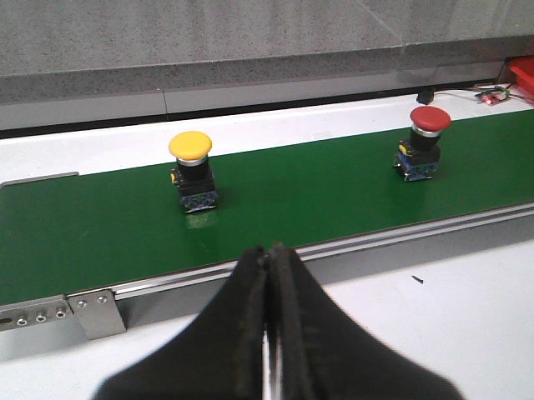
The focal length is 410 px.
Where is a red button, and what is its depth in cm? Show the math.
Pixel: (430, 118)
Opposite edges: (411, 118), (450, 118)
Size in the image = 450 - 411 = 39 px
Physical size ≈ 3.6 cm
Depth = focal length · physical size / size in the image = 410 · 3.6 / 39 = 37.8 cm
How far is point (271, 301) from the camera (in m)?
0.11
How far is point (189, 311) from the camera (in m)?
0.40
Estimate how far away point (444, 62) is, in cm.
67.5
